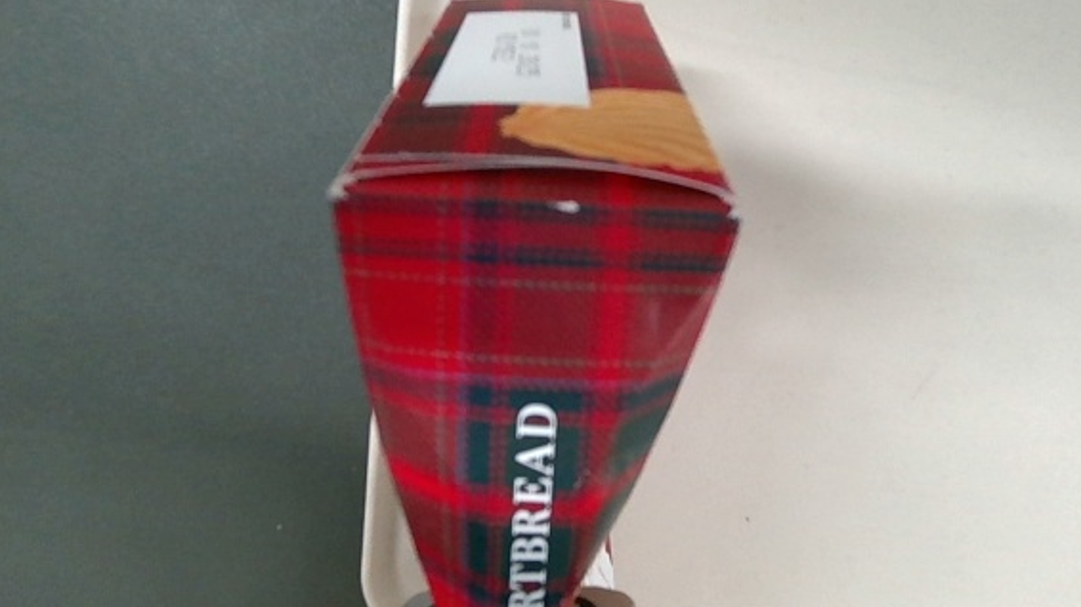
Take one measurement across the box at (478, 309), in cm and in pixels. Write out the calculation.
Physical size: about 3.9 cm
Opposite edges: (339, 245), (672, 399)
Size in pixels = sqrt((672 - 339)^2 + (399 - 245)^2) = 367 px
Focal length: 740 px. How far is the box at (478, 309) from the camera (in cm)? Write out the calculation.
Distance from the camera = focal length * physical size / size in pixels = 740 * 3.9 / 367 = 7.9 cm
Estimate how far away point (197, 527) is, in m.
0.255
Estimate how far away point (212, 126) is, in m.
0.213
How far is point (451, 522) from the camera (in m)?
0.085
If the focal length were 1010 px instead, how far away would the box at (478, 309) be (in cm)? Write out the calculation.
Distance from the camera = focal length * physical size / size in pixels = 1010 * 3.9 / 367 = 10.7 cm
